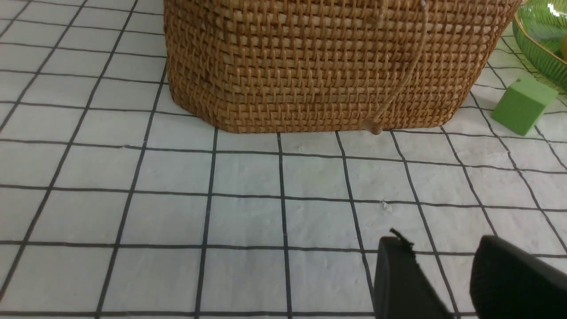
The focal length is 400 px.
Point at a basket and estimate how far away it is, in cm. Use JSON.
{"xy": [319, 66], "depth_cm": 26.9}
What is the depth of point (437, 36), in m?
0.272
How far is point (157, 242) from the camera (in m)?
0.228
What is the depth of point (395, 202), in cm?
27.4
